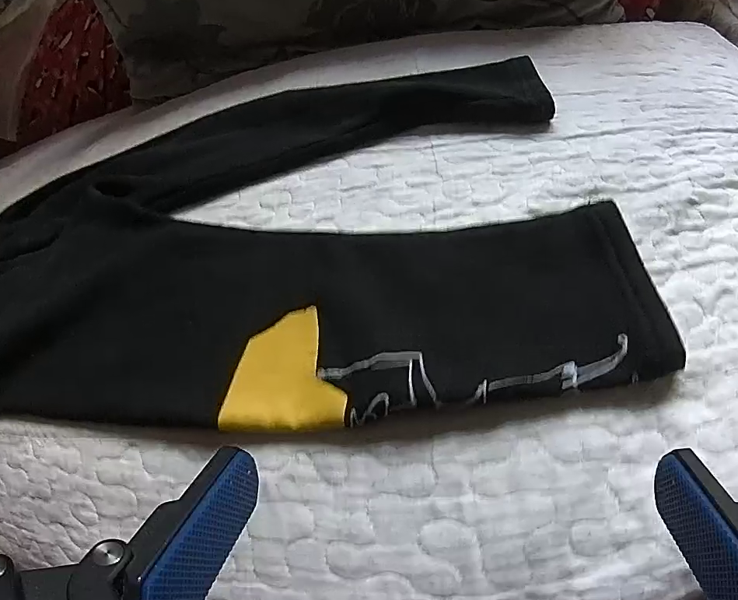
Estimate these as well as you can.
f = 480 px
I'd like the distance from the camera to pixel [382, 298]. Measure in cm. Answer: 22.9 centimeters.
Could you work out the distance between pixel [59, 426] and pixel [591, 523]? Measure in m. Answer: 0.284 meters.
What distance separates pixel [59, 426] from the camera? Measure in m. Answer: 0.237 meters.
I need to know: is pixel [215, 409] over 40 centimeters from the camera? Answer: No.
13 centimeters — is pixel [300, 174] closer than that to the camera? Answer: No.
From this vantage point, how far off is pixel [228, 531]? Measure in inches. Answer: 3.9 inches.
